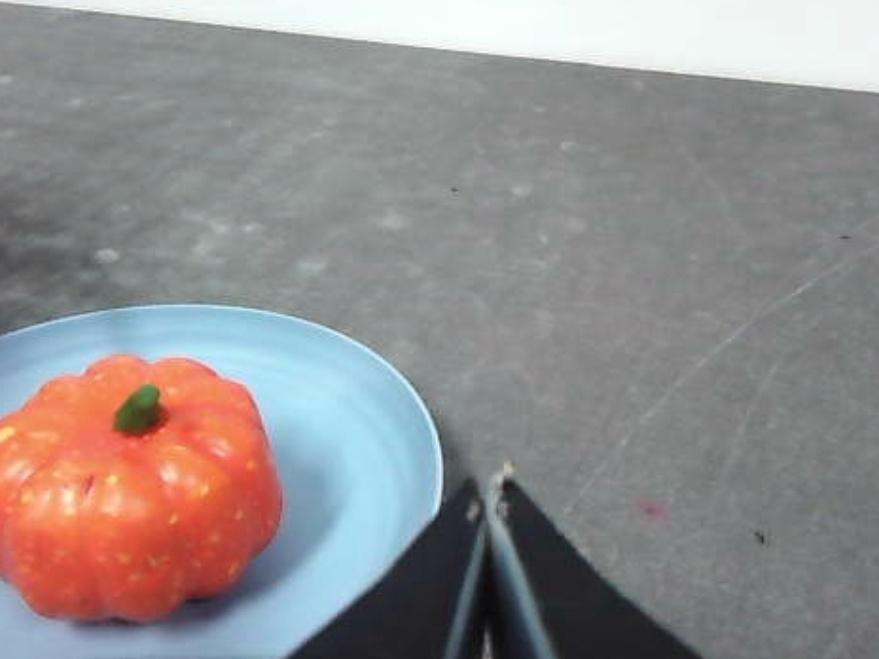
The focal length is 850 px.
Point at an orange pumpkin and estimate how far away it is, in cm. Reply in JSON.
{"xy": [129, 485], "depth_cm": 21.9}
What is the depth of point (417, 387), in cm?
34.8
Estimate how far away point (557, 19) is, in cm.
72.5
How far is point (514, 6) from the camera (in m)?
0.73
